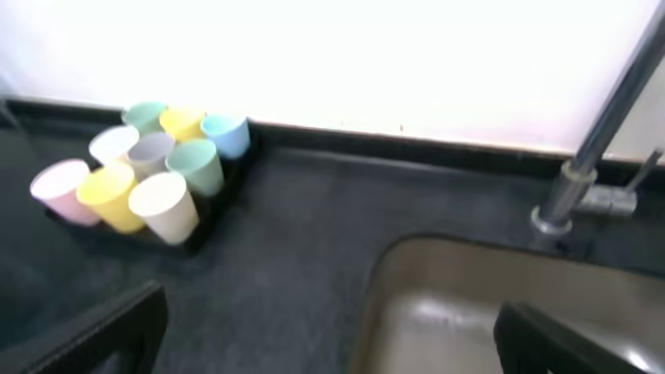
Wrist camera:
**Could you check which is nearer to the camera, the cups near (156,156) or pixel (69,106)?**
cups near (156,156)

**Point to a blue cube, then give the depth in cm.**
not in the image

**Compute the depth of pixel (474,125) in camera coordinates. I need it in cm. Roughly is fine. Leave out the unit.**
51

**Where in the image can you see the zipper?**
not in view

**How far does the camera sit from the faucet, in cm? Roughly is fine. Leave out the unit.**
37

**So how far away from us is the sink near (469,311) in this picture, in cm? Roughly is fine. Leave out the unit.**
41

